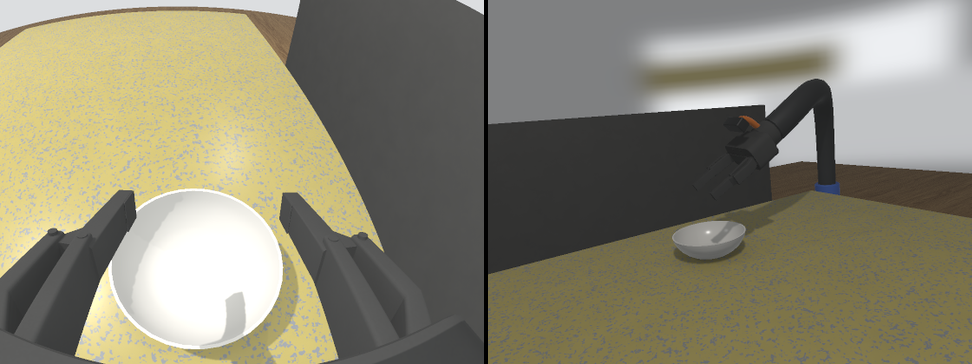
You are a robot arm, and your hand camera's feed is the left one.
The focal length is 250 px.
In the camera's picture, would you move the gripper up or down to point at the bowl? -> down
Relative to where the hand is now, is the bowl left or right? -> left
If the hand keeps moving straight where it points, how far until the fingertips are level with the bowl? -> about 0.073m
